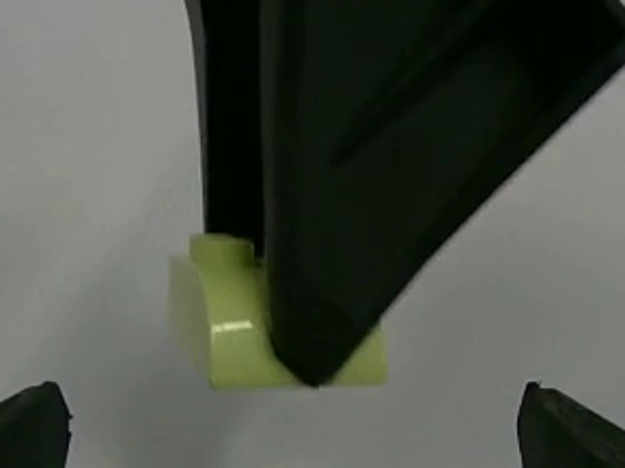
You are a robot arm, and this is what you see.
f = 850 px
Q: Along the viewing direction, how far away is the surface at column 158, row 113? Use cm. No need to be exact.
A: 47cm
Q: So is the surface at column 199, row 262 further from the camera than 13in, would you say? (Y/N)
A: N
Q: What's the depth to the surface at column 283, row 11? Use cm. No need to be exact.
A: 14cm
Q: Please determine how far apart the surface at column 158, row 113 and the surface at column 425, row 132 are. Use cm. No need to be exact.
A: 35cm
